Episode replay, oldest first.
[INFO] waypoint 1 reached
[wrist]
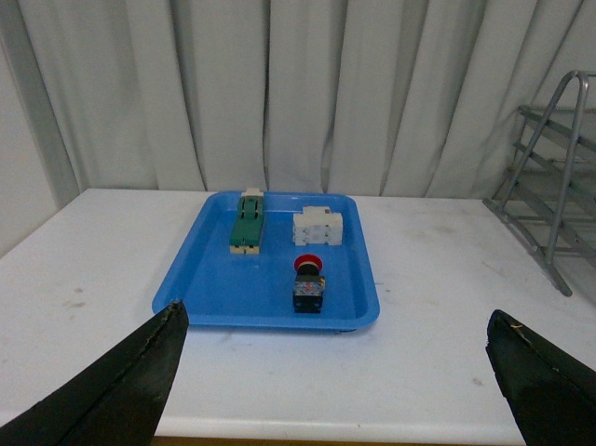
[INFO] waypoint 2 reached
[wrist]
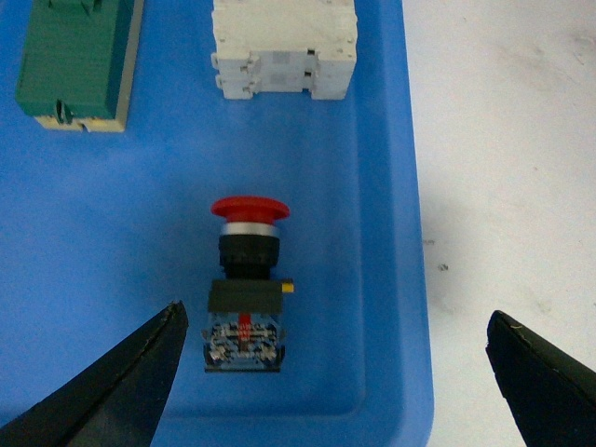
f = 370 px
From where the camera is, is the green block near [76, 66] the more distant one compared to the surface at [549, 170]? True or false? False.
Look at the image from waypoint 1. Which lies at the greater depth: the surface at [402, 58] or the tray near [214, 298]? The surface at [402, 58].
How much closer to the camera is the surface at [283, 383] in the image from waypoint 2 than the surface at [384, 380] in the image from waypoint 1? 8.1 in.
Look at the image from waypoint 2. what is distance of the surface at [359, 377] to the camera 7.0 in.
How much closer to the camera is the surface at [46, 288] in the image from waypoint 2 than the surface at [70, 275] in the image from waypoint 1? 12.9 in.
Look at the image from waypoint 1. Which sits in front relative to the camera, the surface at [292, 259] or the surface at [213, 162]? The surface at [292, 259].
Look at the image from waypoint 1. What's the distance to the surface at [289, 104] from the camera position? 24.3 in.
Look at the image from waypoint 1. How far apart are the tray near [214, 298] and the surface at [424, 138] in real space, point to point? 17.6 in.
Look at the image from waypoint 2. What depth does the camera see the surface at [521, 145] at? 8.8 in.
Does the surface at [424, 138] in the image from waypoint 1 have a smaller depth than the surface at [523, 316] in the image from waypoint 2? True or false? False.
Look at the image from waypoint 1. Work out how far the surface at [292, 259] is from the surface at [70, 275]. 12.2 in.
